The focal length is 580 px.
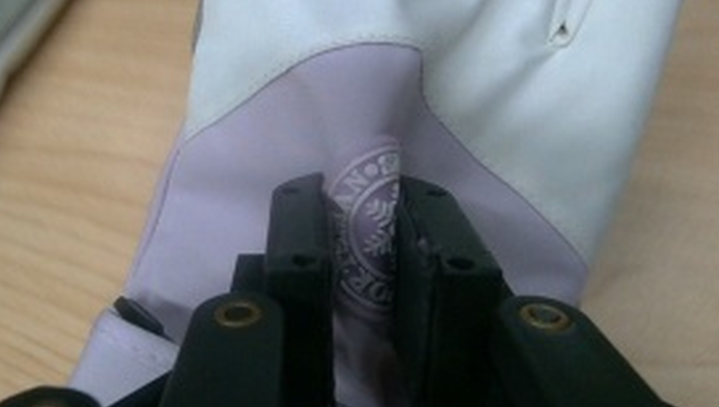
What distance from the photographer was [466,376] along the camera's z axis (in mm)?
77

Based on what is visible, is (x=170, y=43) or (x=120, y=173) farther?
(x=170, y=43)

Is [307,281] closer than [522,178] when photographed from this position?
Yes

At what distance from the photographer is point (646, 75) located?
4.75 inches

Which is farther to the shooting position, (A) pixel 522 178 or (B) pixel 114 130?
(B) pixel 114 130

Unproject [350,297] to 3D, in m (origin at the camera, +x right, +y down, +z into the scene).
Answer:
(-0.002, 0.016, 0.097)

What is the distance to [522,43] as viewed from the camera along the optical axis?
0.414 feet

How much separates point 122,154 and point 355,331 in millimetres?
134

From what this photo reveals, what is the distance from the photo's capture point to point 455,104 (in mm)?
122

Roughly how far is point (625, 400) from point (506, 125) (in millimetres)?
77

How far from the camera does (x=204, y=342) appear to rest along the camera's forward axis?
0.06 meters

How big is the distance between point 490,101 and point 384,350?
0.06 metres

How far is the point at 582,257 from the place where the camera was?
0.423ft

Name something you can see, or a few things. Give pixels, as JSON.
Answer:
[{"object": "white glove", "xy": [429, 30]}]

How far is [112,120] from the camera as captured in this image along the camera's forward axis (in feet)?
0.66

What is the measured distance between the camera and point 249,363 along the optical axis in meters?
0.06

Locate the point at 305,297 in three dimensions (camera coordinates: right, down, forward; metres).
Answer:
(-0.007, 0.012, 0.075)

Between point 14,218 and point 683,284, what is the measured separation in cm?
20.8
